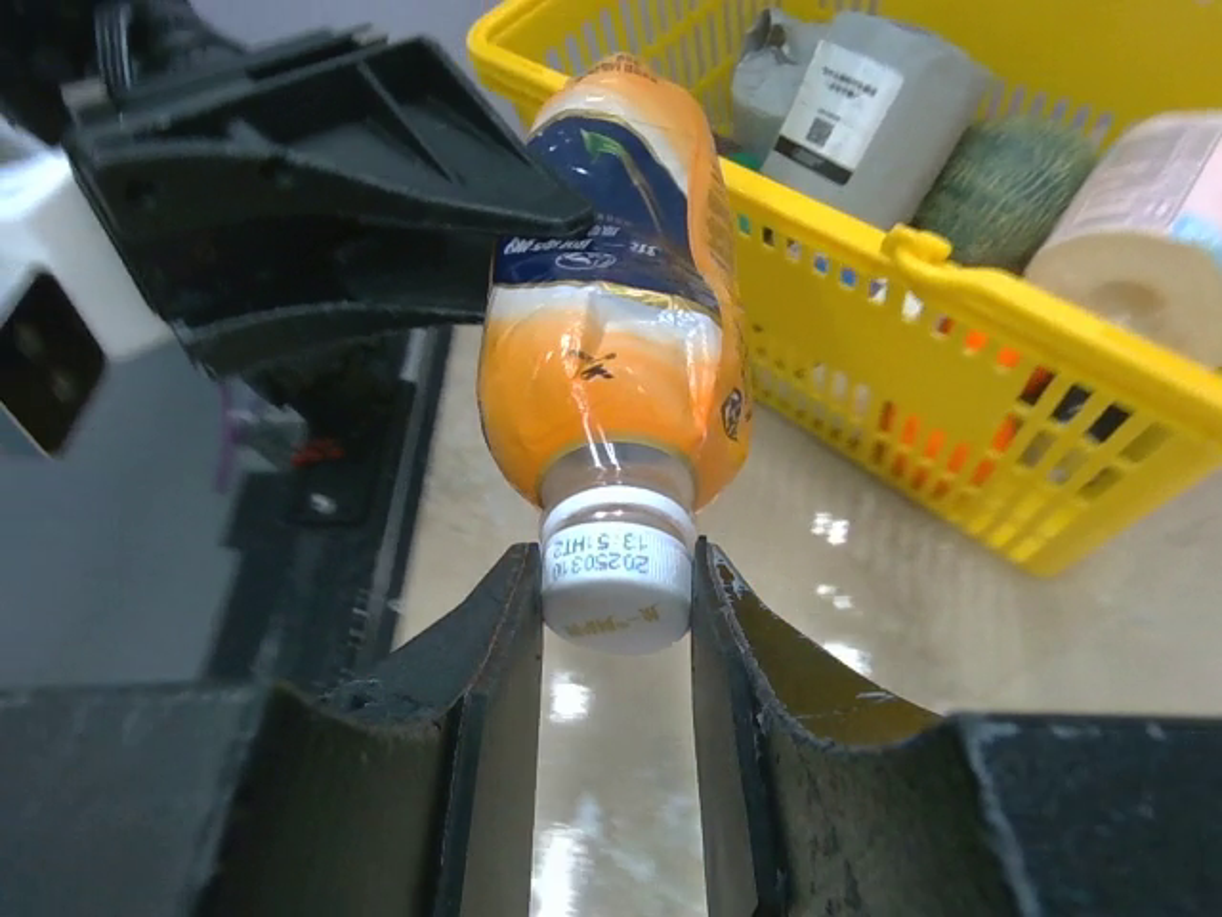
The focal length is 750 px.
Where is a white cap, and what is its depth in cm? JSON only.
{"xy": [617, 577], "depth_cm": 13.1}
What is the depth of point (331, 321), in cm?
23.0
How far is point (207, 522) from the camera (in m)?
0.58
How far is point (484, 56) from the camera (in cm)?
41.0
